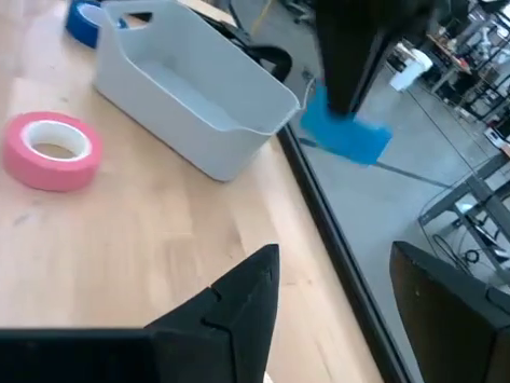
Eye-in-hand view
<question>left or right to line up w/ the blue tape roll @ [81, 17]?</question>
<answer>left</answer>
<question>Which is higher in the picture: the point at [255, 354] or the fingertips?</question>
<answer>The fingertips</answer>
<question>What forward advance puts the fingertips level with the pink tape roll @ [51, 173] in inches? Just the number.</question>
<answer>5.6</answer>
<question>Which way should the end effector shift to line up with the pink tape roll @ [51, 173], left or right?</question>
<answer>left</answer>
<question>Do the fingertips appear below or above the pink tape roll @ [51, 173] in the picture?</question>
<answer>Below</answer>
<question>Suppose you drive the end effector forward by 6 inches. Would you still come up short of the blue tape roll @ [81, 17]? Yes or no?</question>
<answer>Yes</answer>
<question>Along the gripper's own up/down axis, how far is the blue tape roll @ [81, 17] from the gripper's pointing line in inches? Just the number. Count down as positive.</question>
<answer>-4.2</answer>
